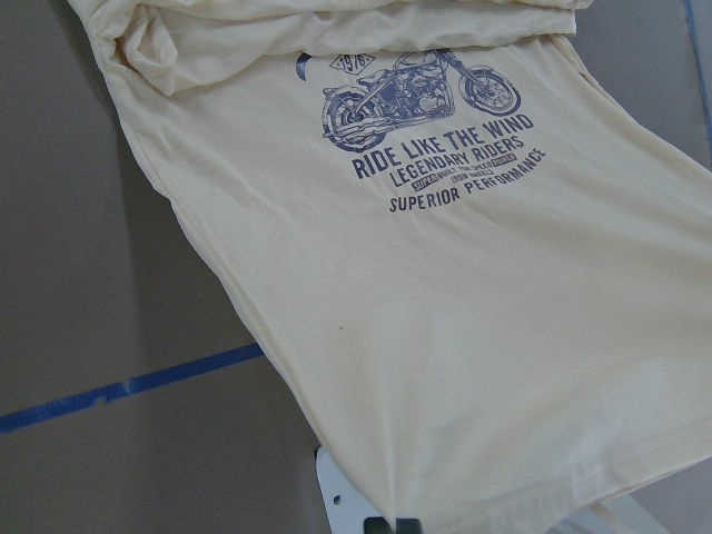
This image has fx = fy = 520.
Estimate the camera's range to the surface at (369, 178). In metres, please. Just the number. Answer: 0.38
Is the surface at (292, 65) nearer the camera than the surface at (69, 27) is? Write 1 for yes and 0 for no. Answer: 0
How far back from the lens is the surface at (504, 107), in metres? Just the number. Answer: 0.43
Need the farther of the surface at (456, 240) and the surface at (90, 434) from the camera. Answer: surface at (456, 240)
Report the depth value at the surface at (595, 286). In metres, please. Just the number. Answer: 0.38
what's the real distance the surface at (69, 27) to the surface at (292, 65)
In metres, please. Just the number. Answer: 0.14
